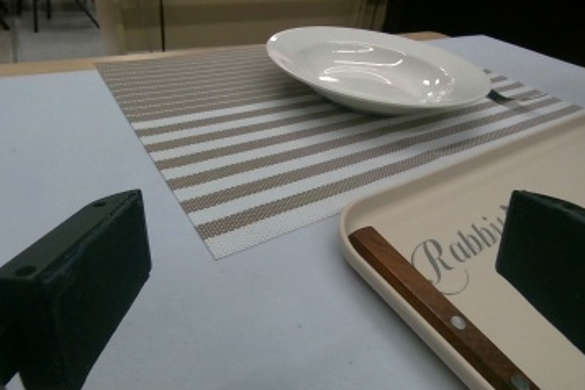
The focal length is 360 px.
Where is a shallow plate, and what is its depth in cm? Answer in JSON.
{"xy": [377, 66], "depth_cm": 40.5}
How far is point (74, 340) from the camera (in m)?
0.06
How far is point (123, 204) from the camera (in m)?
0.08
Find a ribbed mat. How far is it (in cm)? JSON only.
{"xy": [266, 148], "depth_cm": 26.1}
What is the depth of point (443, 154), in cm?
28.2
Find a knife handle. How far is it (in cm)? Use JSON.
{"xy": [438, 308], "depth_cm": 14.9}
